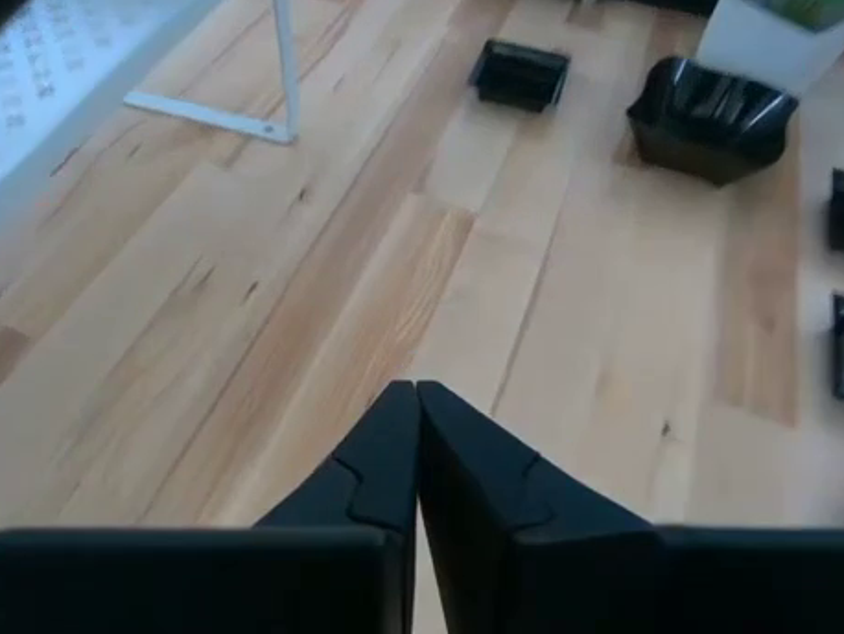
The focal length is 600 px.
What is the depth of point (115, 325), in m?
0.305
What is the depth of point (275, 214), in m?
0.352
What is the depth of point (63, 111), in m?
0.189
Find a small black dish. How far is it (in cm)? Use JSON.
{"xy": [710, 117], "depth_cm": 38.3}
